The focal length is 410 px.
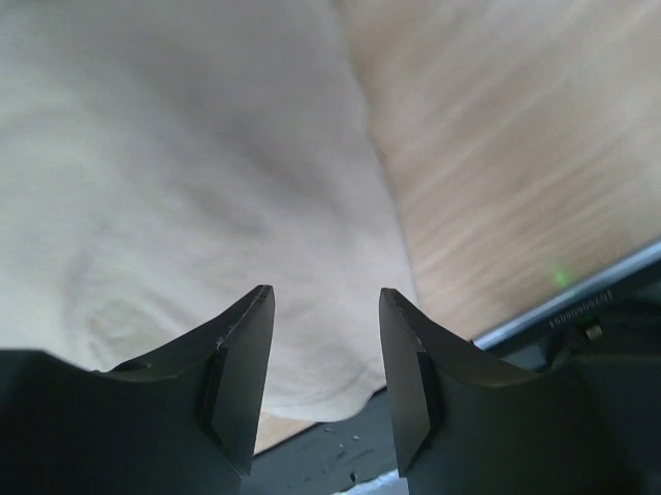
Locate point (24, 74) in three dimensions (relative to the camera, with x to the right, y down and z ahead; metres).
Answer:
(-0.099, -0.055, 0.128)

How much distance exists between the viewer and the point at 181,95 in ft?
0.45

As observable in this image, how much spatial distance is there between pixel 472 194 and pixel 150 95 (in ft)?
0.42

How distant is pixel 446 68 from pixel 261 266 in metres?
0.11

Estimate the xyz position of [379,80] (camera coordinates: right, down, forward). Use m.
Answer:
(0.016, -0.056, 0.135)

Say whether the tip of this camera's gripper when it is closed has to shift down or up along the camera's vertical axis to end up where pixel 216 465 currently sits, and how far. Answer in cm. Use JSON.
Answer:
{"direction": "down", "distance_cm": 2.5}

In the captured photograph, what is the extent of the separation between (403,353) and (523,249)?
116mm

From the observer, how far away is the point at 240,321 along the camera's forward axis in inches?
4.13

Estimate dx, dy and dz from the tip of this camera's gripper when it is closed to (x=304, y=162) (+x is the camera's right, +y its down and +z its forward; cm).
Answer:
(-0.8, -5.0, 0.5)

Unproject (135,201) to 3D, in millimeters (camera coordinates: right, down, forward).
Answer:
(-80, -18, 163)

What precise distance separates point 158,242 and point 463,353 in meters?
0.14

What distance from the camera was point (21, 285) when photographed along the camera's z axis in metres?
0.19

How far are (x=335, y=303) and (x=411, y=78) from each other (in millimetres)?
117

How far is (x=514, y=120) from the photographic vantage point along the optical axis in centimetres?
14.5

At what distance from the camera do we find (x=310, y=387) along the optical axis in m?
0.27

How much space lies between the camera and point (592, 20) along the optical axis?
12.4 centimetres

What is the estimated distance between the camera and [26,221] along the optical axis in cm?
16.8

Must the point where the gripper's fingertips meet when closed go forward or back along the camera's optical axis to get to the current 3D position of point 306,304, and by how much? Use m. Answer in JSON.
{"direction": "forward", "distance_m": 0.061}

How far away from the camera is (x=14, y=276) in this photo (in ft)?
0.62

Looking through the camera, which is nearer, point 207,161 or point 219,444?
point 219,444

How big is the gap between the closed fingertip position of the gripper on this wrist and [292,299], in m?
0.06

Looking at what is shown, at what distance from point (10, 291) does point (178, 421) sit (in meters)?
0.19

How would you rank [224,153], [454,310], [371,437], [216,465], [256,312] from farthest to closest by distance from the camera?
[371,437], [454,310], [224,153], [256,312], [216,465]

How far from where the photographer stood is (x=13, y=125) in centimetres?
14.0

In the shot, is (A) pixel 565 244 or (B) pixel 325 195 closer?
(B) pixel 325 195

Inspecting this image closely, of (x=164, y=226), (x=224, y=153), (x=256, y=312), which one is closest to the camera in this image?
(x=256, y=312)
